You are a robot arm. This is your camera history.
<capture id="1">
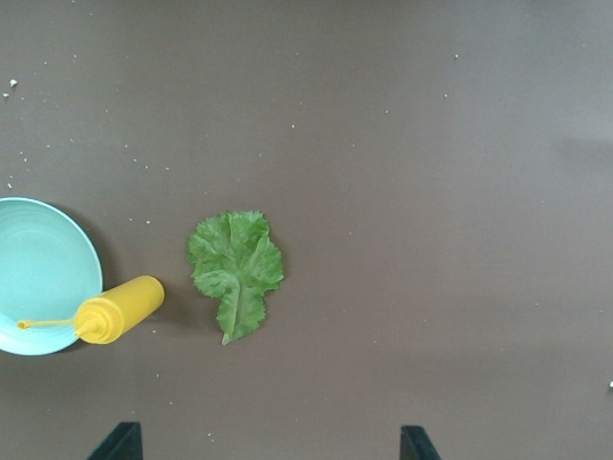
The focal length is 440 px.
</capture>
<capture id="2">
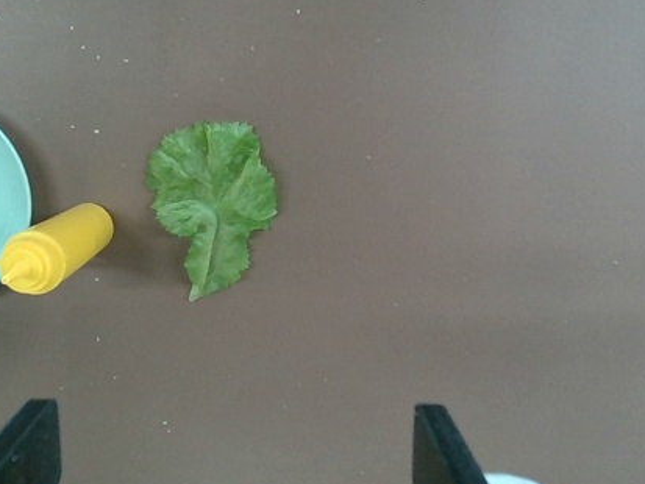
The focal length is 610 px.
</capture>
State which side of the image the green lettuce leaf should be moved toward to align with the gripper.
Right.
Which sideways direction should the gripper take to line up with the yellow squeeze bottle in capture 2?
Left.
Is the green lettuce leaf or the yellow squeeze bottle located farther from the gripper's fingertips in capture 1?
The green lettuce leaf.
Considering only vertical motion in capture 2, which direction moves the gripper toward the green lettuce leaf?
Up.
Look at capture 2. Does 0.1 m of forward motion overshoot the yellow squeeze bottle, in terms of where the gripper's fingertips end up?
No.
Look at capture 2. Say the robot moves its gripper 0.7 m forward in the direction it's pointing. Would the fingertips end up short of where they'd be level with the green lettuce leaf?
No.
